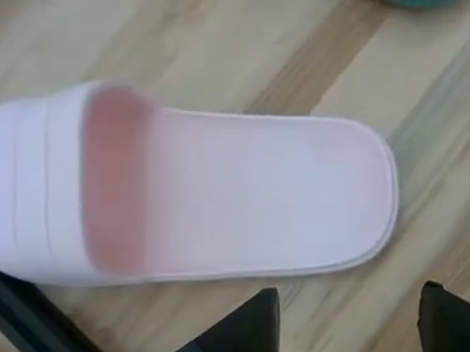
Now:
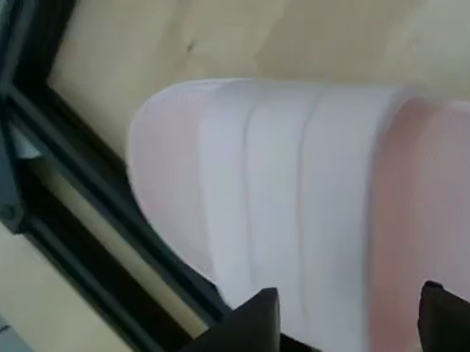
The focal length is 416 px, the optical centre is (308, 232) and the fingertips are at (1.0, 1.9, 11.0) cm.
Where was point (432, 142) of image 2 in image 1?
[151, 136]
